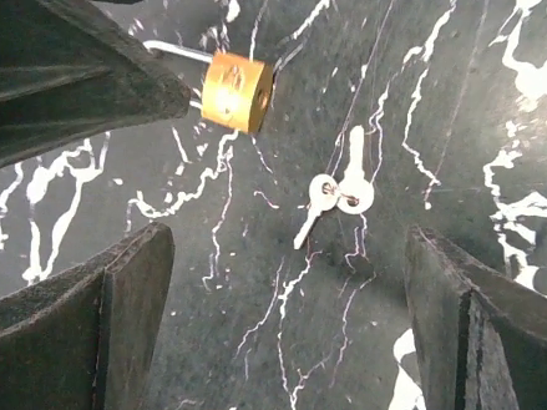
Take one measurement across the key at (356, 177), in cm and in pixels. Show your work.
Physical size ≈ 3.5 cm
Opposite edges: (356, 126), (356, 213)
Size in pixels = 213 - 126 = 87 px
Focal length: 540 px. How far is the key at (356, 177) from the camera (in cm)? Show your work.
Distance = focal length · physical size / size in pixels = 540 · 3.5 / 87 = 21.7 cm
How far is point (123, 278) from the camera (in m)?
0.110
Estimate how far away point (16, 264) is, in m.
0.299
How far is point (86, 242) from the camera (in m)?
0.278
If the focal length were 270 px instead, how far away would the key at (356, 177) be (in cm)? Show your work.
Distance = focal length · physical size / size in pixels = 270 · 3.5 / 87 = 10.9 cm
